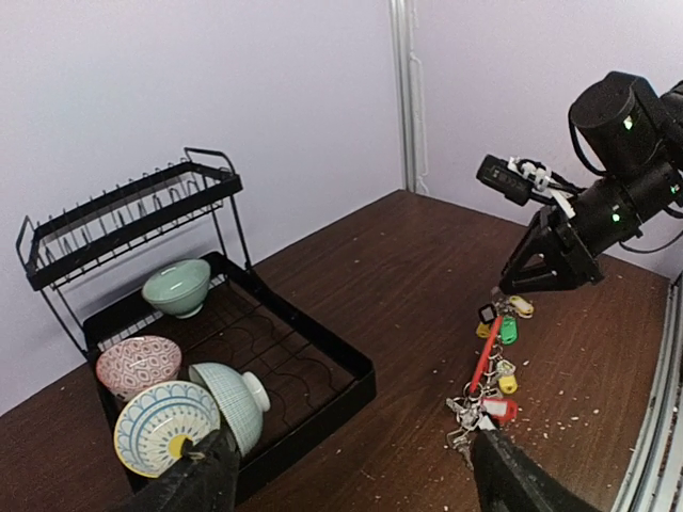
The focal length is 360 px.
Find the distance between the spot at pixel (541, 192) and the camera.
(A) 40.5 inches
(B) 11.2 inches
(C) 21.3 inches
(B) 11.2 inches

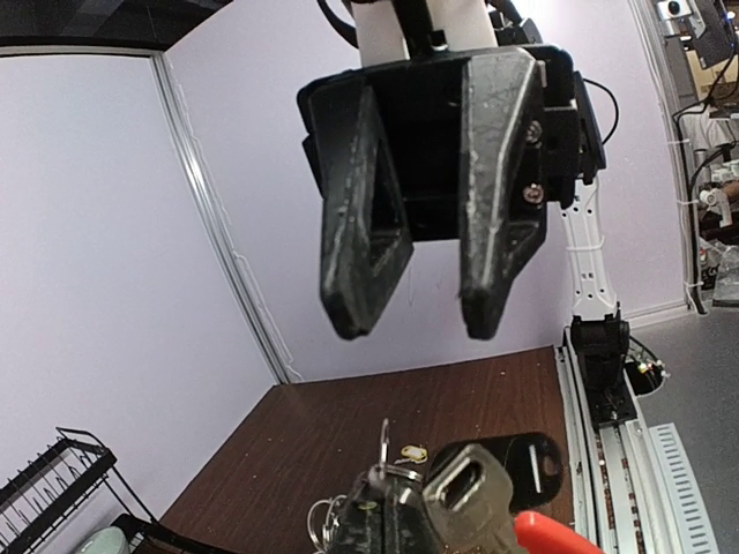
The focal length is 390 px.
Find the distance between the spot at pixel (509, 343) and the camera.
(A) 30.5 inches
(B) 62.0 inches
(A) 30.5 inches

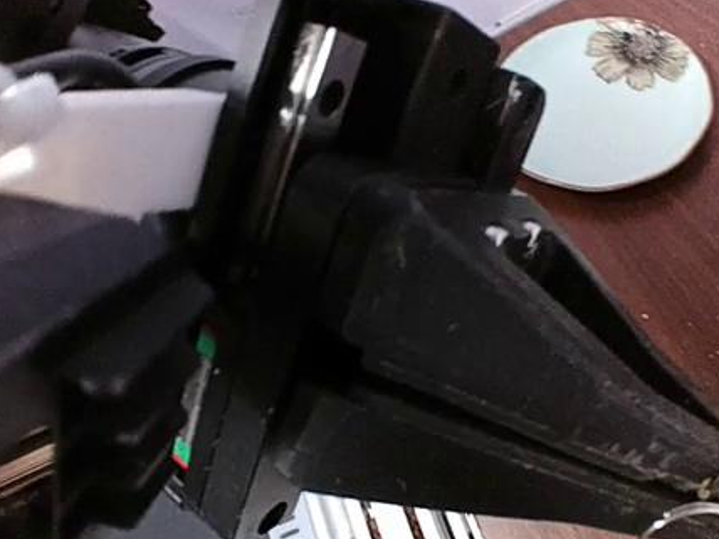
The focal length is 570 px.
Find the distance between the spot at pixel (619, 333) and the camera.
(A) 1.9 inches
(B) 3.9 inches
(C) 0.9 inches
(B) 3.9 inches

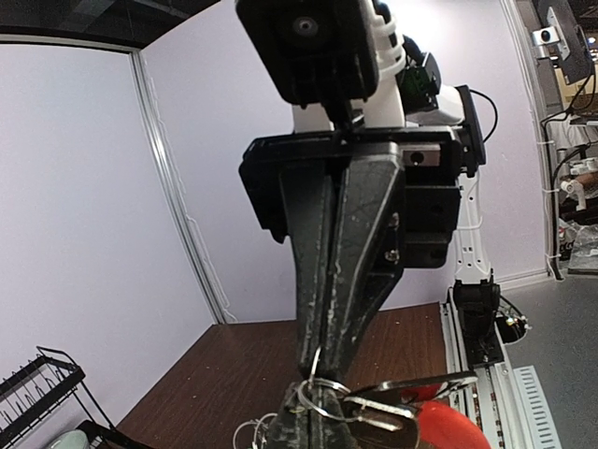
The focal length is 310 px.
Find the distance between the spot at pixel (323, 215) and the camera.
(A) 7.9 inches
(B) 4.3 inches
(B) 4.3 inches

